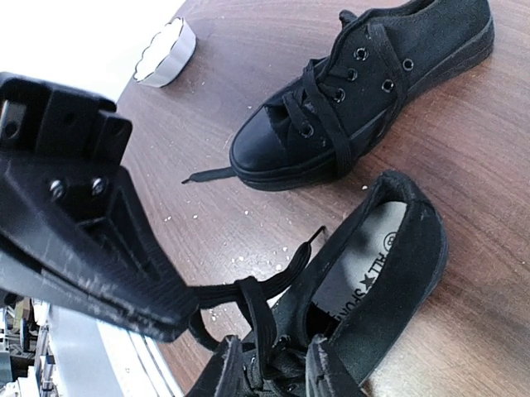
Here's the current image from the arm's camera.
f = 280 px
which is farther from the gripper fingertips, the printed insole or the white bowl seen at (x=170, y=50)? The white bowl.
Horizontal direction for moving the white bowl seen at (x=170, y=50) to the shoe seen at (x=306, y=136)? (left/right) Right.
If the gripper picked up the shoe, would it bring it closer to the camera or farther from the camera to place it at the white bowl seen at (x=170, y=50)? Farther.
gripper needs to close in on the shoe — up or down in the frame? Up.
